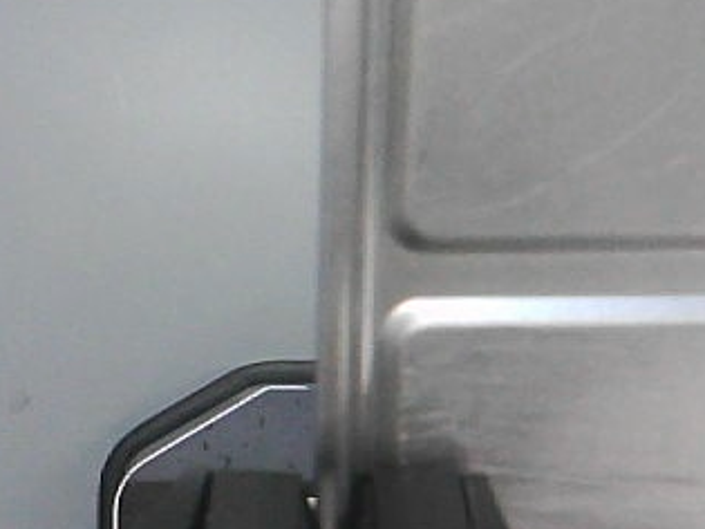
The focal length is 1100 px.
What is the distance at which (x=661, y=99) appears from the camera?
0.415ft

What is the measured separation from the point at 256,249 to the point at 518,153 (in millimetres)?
936

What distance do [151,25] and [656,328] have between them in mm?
836

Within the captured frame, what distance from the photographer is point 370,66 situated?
4.55 inches

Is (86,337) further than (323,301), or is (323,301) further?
(86,337)

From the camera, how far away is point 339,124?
0.382 feet

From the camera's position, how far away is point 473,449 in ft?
0.46

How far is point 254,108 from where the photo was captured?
41.71 inches

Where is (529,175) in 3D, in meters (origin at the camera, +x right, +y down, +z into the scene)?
(0.021, -0.010, 0.133)

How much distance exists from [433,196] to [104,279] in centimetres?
81.5

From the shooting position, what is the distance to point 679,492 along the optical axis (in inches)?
5.69

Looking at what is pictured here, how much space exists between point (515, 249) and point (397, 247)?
0.01 metres

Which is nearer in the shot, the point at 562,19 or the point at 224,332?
the point at 562,19

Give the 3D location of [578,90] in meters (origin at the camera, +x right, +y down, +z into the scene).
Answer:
(0.024, -0.019, 0.122)

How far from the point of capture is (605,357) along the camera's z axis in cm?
13.9

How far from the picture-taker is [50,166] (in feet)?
2.94

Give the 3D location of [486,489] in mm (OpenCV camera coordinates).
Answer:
(14, 24, 117)

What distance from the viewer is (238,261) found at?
1.00 meters

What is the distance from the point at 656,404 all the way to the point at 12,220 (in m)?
0.82
